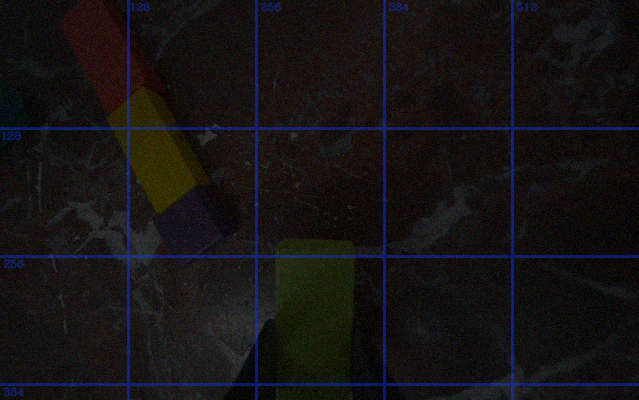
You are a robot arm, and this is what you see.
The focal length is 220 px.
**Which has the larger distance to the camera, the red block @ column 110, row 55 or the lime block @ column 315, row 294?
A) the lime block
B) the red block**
B) the red block

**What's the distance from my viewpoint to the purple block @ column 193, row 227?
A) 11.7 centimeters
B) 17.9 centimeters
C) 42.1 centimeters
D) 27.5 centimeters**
A) 11.7 centimeters

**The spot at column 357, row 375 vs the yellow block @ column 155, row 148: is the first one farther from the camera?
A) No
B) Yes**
A) No

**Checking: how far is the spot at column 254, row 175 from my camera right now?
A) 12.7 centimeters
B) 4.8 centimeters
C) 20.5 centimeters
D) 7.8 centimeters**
A) 12.7 centimeters

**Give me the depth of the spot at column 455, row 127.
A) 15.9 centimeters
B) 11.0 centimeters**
B) 11.0 centimeters

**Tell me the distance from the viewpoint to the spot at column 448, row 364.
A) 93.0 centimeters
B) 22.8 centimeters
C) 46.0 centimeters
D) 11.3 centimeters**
D) 11.3 centimeters

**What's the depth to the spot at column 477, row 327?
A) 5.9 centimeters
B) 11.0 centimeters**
B) 11.0 centimeters

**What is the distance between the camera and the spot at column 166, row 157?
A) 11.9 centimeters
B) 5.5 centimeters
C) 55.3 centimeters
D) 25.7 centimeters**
A) 11.9 centimeters

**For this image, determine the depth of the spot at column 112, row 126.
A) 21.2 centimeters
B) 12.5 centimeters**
B) 12.5 centimeters

